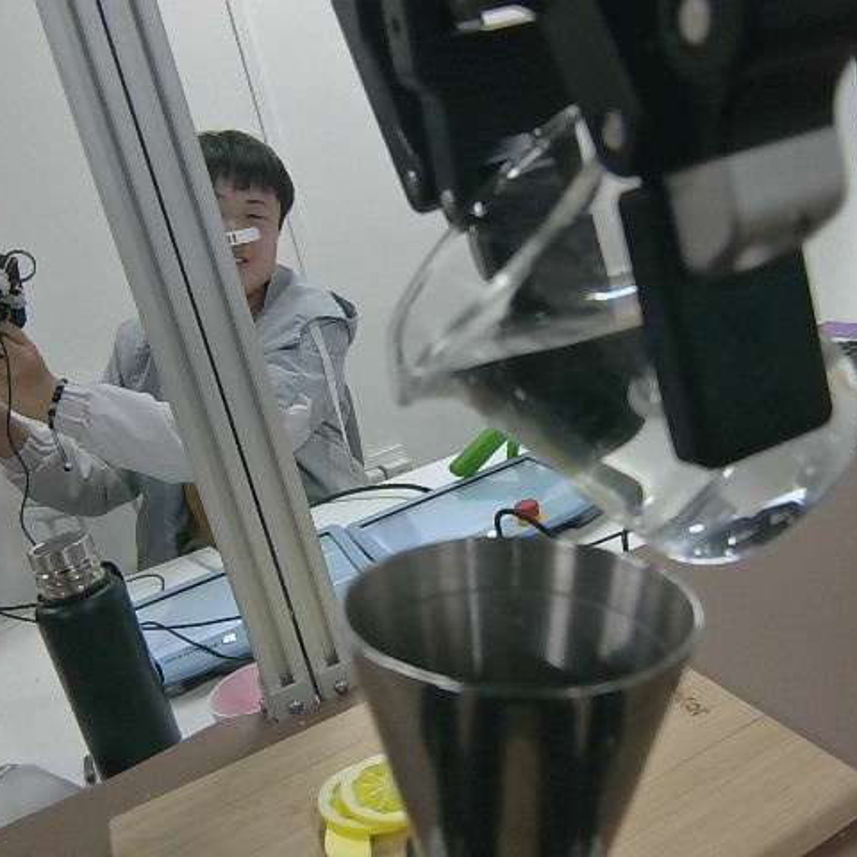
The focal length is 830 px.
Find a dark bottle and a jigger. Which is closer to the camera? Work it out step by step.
Dark bottle: pixel (84, 615), depth: about 64.6 cm
Jigger: pixel (520, 661), depth: about 21.5 cm
Depths: 21.5 < 64.6
Closer to the camera: jigger
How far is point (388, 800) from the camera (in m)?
0.421
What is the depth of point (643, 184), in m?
0.093
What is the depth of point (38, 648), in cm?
103.7
